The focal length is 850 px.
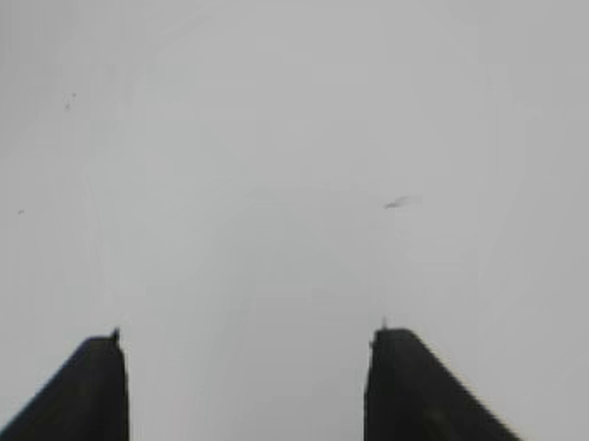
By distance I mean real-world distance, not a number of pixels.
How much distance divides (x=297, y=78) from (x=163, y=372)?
0.163 metres

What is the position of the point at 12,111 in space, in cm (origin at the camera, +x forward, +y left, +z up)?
(40.2, 13.4, 5.2)

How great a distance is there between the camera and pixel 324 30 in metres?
0.435

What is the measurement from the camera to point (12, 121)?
1.305ft

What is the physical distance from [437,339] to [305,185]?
0.091 m

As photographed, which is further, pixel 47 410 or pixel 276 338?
pixel 276 338

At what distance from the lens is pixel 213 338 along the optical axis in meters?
0.344

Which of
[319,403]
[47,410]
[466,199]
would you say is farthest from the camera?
[466,199]

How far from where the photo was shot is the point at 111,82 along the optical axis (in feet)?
1.355

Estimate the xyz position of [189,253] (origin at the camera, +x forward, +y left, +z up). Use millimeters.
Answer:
(364, 45, -14)

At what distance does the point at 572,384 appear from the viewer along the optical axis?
1.119ft

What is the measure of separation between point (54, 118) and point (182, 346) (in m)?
0.134

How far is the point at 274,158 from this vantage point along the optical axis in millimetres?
392

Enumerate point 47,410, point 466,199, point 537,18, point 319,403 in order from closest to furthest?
1. point 47,410
2. point 319,403
3. point 466,199
4. point 537,18

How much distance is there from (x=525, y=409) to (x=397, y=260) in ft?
0.259

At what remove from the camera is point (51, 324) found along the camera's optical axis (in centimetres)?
34.5

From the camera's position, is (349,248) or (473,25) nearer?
(349,248)

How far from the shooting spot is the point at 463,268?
36.6 cm

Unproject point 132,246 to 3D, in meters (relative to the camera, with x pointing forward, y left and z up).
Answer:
(0.365, 0.070, -0.011)

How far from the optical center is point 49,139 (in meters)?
0.393

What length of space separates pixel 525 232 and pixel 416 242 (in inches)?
1.91

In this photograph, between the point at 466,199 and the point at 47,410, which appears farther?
the point at 466,199

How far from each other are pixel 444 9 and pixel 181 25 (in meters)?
0.136
